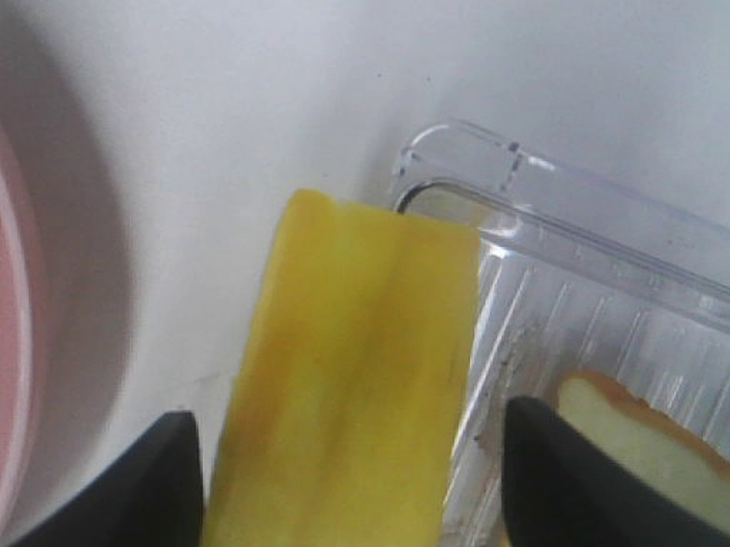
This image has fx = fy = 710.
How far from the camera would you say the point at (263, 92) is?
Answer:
Around 17.5 centimetres
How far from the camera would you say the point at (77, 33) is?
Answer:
Around 16.7 centimetres
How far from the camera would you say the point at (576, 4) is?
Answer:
Around 18.2 centimetres
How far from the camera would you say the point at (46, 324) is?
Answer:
Around 16.9 centimetres
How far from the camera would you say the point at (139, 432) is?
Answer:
Around 18.1 centimetres
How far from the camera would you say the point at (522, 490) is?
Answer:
Around 9.5 centimetres
